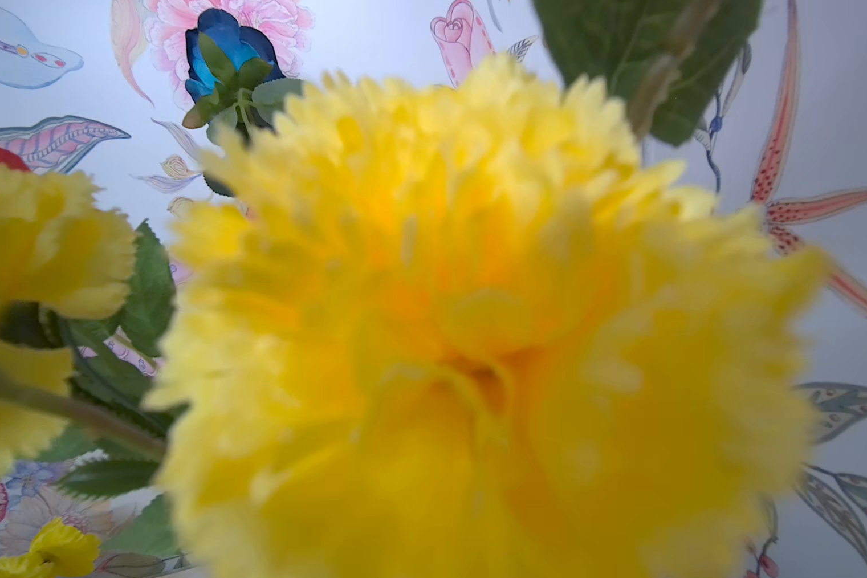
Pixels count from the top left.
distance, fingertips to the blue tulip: 30.8 cm
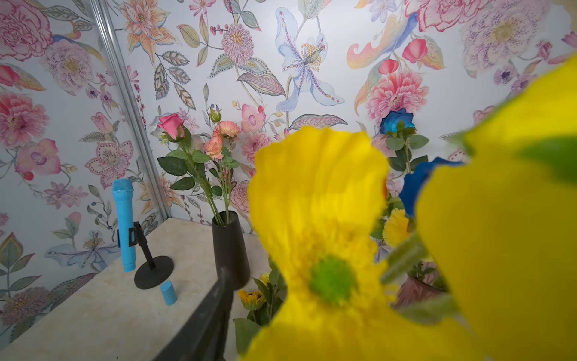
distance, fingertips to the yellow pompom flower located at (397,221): 27.1 cm
